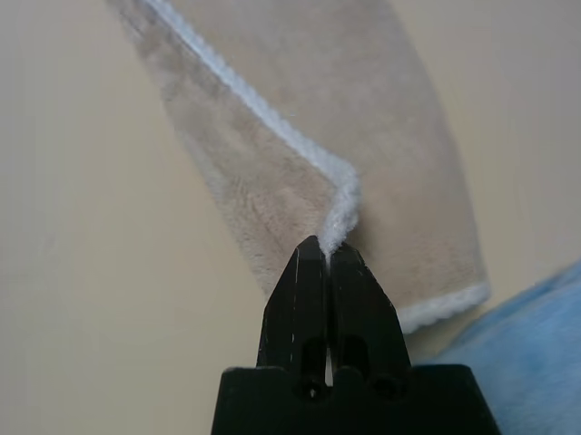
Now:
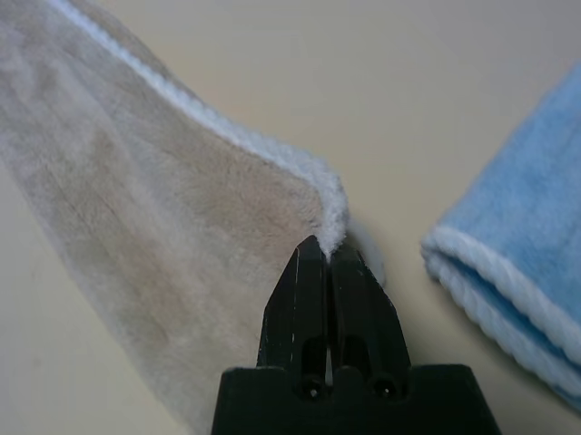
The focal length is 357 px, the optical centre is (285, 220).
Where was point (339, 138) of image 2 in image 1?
[381, 202]
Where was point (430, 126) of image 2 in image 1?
[470, 223]
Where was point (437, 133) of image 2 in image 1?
[473, 233]
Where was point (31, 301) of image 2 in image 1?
[53, 257]
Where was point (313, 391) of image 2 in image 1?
on the gripper
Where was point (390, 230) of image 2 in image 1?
hidden
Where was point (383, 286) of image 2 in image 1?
hidden
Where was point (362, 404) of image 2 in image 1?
on the gripper
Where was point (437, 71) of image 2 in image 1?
[501, 165]
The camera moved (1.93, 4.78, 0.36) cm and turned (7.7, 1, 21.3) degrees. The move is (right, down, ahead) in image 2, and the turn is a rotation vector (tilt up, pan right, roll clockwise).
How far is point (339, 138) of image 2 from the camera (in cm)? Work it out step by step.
In image 1: (381, 202)
Lens distortion: small
Corrected for the turn = (381, 202) rotated by (-7.7, -1, -21.3) degrees = (370, 217)
Shift in y = 217 - 138 = 79 px
Pixels from centre = 217 - 220 = -3 px
Depth = (focal length * move down - pixels from centre * move ahead) / shift = (357 * 4.78 - (-3) * 0.36) / 79 = (1706.46 - (-1.08)) / 79 = 1707.54 / 79 = 21.6 cm
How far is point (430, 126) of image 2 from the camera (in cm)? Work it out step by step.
In image 1: (470, 223)
Lens distortion: small
Corrected for the turn = (470, 223) rotated by (-7.7, -1, -21.3) degrees = (459, 204)
Shift in y = 204 - 126 = 78 px
Pixels from centre = 204 - 220 = -16 px
Depth = (focal length * move down - pixels from centre * move ahead) / shift = (357 * 4.78 - (-16) * 0.36) / 78 = (1706.46 - (-5.76)) / 78 = 1712.22 / 78 = 22.0 cm
